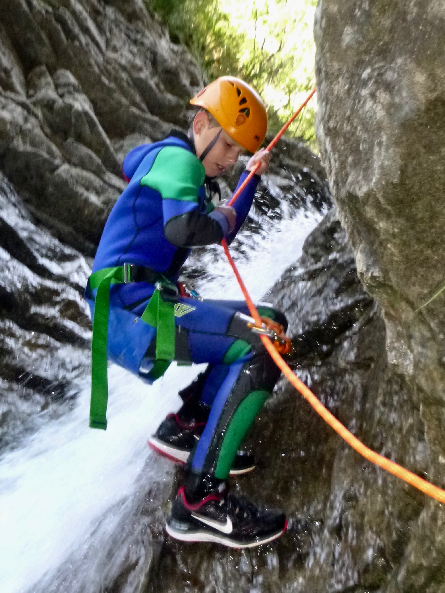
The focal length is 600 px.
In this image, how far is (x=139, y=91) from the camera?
12.2 meters

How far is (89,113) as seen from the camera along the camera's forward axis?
9.52m

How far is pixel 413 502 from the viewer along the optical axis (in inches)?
114

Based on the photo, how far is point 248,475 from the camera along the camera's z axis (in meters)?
3.75

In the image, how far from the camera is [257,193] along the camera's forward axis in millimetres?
12592

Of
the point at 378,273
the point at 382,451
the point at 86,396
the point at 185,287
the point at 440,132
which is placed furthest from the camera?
the point at 86,396

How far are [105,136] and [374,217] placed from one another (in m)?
8.25

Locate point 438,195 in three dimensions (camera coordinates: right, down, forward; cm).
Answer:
(79, -37, 218)

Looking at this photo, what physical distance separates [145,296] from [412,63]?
1.78 metres

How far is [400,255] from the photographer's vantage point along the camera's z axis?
236cm

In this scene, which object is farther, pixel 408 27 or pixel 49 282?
pixel 49 282

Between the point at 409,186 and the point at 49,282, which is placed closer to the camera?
the point at 409,186

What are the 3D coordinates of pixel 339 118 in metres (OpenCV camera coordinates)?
(0.49, -0.75, 2.45)

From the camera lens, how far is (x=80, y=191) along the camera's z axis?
8175 millimetres

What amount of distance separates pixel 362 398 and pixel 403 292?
4.34ft

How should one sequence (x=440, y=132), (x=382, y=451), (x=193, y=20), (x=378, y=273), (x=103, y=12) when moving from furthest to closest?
(x=193, y=20) > (x=103, y=12) > (x=382, y=451) > (x=378, y=273) > (x=440, y=132)

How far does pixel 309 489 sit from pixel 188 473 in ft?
2.37

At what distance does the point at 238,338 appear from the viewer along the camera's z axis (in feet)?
10.6

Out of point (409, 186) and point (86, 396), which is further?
point (86, 396)

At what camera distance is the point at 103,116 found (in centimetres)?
1076

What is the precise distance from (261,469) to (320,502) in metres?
0.47

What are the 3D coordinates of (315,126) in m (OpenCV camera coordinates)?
(0.41, -0.76, 2.60)

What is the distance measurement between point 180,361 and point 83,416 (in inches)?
111
